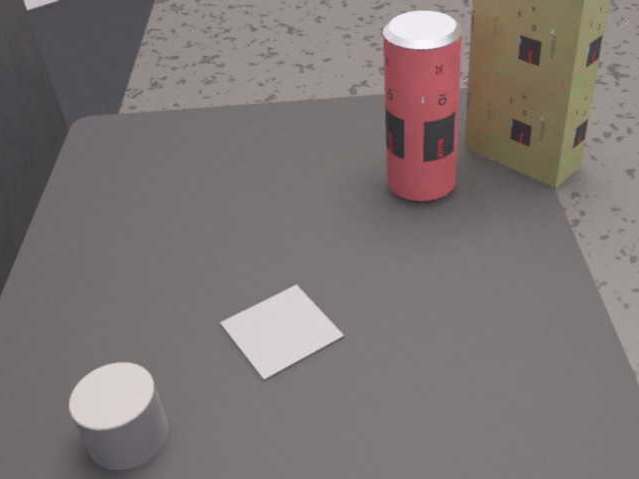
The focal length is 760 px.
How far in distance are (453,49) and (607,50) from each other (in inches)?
12.36

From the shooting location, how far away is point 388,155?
0.570m

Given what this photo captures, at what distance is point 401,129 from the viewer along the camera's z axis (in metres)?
0.540

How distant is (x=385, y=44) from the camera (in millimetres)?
512

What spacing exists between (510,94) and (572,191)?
0.291 feet

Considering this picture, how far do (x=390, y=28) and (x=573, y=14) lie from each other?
0.394 feet

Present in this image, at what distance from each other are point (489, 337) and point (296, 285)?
0.440 ft

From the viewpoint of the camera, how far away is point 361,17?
32.94 inches

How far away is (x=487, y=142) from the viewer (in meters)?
0.609

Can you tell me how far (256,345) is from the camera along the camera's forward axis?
18.97 inches

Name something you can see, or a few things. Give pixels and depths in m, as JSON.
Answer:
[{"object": "cylinder", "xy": [119, 415], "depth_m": 0.405}, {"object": "tile", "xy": [281, 331], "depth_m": 0.489}, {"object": "can", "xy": [421, 104], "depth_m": 0.521}]

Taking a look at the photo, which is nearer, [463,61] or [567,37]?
[567,37]

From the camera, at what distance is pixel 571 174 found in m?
0.592

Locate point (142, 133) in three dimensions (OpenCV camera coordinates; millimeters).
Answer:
(-157, -94, 688)

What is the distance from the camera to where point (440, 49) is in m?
0.496

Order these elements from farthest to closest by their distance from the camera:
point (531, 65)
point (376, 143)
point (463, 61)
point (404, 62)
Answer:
point (463, 61), point (376, 143), point (531, 65), point (404, 62)

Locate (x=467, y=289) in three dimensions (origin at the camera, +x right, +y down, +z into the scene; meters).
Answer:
(0.099, 0.034, 0.507)

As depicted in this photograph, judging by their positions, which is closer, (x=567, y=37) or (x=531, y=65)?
(x=567, y=37)
